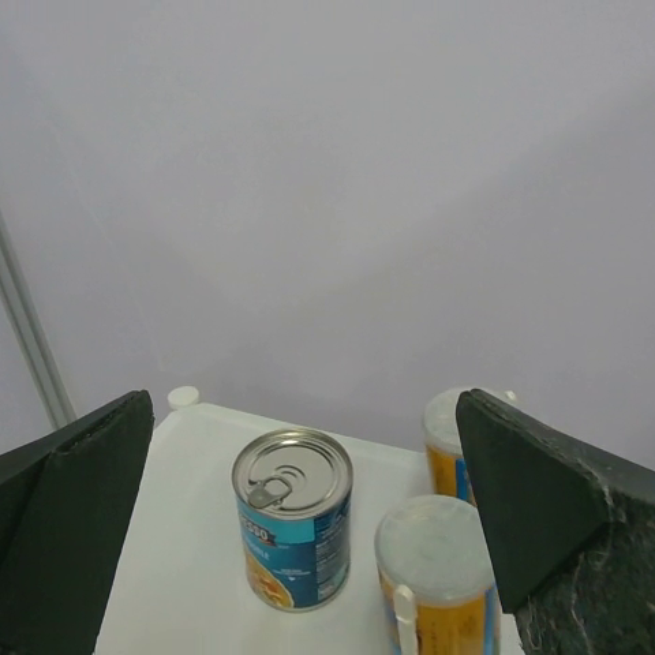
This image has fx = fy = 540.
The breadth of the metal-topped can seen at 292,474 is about 3.0 in.
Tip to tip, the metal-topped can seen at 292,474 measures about 5.2 in.
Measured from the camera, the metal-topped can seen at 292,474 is 15.0 in away.
